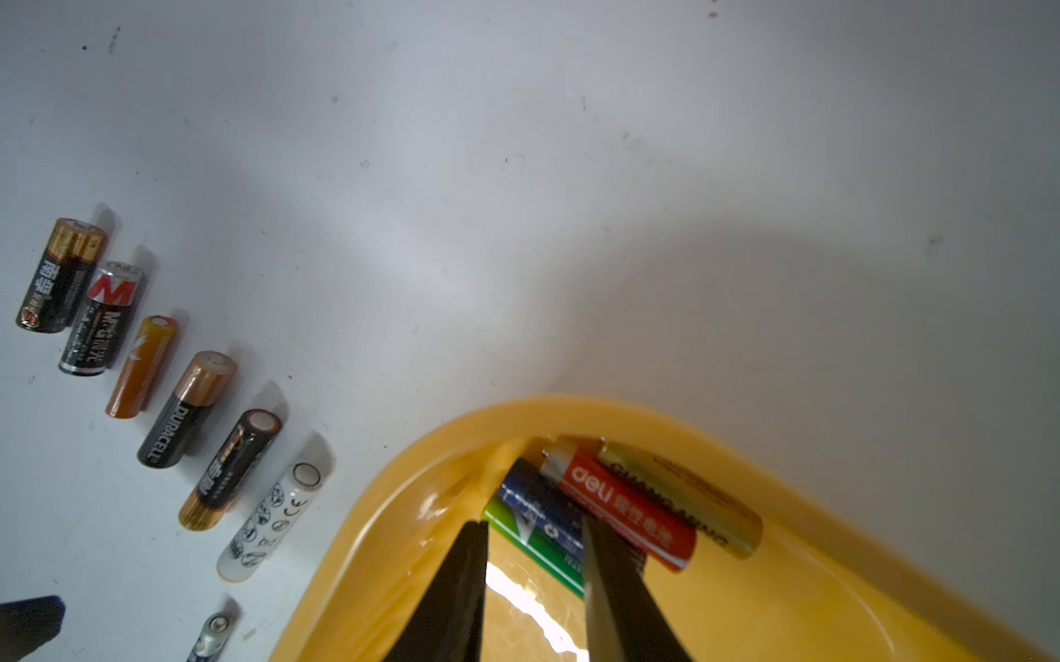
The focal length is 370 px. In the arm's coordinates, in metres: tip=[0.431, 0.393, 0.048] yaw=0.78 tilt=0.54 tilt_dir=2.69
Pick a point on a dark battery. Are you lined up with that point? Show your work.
Dark battery: at (105, 311)
Spot straight below the gripper: (540, 514)
Offset right in the picture ≈ -0.181 m
Offset up in the picture ≈ 0.058 m
Picture right, in the arm's axes = (cos(yaw), sin(yaw)) = (cos(0.78), sin(0.78)) = (0.711, 0.703)
Picture up, in the arm's axes = (-sin(yaw), cos(yaw)) = (-0.703, 0.711)
Move = offset right * picture right + offset up * picture up = -0.181 * (0.711, 0.703) + 0.058 * (-0.703, 0.711) = (-0.169, -0.086) m
Goal = tip + move = (0.431, 0.393) + (-0.169, -0.086) = (0.262, 0.307) m
Distance to move = sqrt((-0.169)^2 + (-0.086)^2) = 0.190 m
Lined up (within 0.02 m)? 0.190 >= 0.02, so no
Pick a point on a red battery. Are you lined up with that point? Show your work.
Red battery: at (613, 500)
Spot straight below the gripper: (540, 514)
Offset right in the picture ≈ 0.020 m
Offset up in the picture ≈ 0.005 m
Picture right, in the arm's axes = (cos(yaw), sin(yaw)) = (cos(0.78), sin(0.78)) = (0.711, 0.703)
Picture up, in the arm's axes = (-sin(yaw), cos(yaw)) = (-0.703, 0.711)
Move = offset right * picture right + offset up * picture up = 0.020 * (0.711, 0.703) + 0.005 * (-0.703, 0.711) = (0.011, 0.018) m
Goal = tip + move = (0.431, 0.393) + (0.011, 0.018) = (0.442, 0.411) m
Distance to move = sqrt(0.011^2 + 0.018^2) = 0.021 m
Lined up (within 0.02 m)? 0.021 >= 0.02, so no
